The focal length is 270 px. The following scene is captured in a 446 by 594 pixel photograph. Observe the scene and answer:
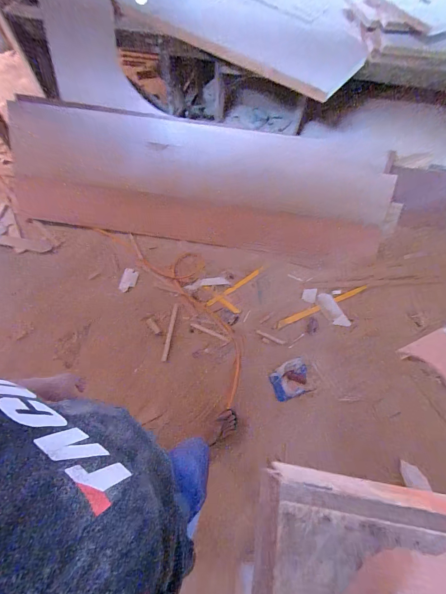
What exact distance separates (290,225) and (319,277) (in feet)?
1.39

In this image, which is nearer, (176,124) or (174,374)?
(174,374)

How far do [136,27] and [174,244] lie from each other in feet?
4.64

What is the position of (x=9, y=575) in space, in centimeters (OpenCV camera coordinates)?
(-16.3, 21.3, 20.1)

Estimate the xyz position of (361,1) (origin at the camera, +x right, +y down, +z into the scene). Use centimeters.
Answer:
(89.5, -191.2, 174.7)

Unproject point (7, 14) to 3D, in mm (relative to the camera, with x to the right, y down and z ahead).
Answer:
(-1375, -1797, 1702)

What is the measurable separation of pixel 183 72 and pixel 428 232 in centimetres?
197.6

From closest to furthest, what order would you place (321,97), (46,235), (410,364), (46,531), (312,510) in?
(46,531) < (312,510) < (321,97) < (410,364) < (46,235)

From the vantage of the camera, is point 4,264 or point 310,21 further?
point 310,21

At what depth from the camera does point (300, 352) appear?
1.54 meters

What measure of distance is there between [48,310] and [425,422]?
2.21 metres

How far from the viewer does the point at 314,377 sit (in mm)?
1465

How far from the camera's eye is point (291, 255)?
184.6 cm

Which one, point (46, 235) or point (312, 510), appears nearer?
point (312, 510)

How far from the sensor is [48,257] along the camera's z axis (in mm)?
1838

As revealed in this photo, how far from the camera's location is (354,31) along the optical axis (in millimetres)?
1778

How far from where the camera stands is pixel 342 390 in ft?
4.75

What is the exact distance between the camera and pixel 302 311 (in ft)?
5.40

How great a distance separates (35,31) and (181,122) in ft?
3.75

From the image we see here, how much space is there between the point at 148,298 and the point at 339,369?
1208 mm

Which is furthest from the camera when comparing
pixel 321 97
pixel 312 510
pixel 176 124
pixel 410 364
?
pixel 176 124

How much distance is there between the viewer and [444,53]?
1.46 metres

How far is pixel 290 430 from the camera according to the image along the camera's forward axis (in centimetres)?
138.1
